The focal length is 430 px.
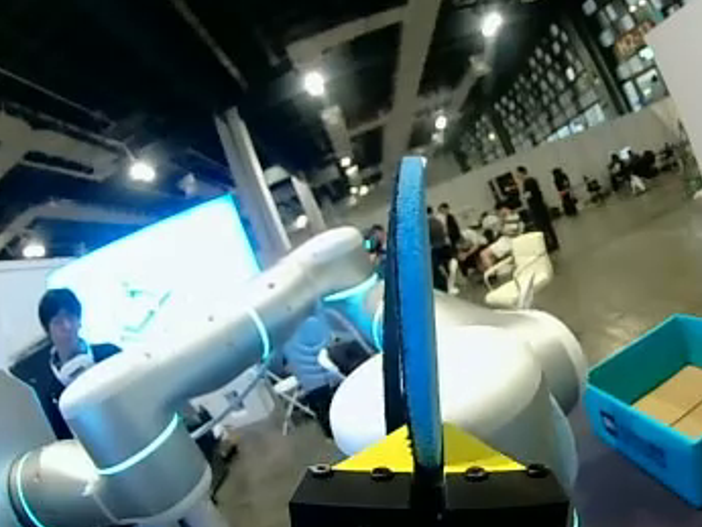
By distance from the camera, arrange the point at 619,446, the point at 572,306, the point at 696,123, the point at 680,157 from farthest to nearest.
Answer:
the point at 680,157
the point at 696,123
the point at 572,306
the point at 619,446

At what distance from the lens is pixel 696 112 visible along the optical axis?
426.6 cm

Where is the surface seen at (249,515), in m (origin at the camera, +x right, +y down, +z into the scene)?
(-0.808, 1.779, 2.644)

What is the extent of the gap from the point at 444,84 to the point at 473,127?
0.898 m

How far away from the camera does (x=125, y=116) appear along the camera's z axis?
16.956 feet

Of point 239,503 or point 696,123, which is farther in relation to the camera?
point 696,123

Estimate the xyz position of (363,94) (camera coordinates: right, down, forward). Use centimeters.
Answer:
(12.7, -278.0, 670.6)

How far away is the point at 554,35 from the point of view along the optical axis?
6.033 meters

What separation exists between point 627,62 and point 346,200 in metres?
5.324

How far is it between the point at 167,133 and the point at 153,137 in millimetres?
233

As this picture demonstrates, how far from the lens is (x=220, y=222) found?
195.8cm

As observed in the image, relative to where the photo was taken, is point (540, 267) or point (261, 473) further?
point (261, 473)

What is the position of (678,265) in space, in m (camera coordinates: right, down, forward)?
(3.084, 0.012, 3.207)

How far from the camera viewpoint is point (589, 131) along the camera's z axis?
245.52 inches

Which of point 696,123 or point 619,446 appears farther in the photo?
point 696,123

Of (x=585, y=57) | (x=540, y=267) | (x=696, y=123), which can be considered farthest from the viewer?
(x=585, y=57)

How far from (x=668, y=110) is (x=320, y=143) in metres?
5.865

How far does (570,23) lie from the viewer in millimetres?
5788

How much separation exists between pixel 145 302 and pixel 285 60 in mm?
5031

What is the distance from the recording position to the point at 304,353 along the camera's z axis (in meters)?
3.395

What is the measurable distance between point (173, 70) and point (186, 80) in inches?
11.49

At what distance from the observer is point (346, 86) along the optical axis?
6.670 metres

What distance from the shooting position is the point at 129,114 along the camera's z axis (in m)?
5.179
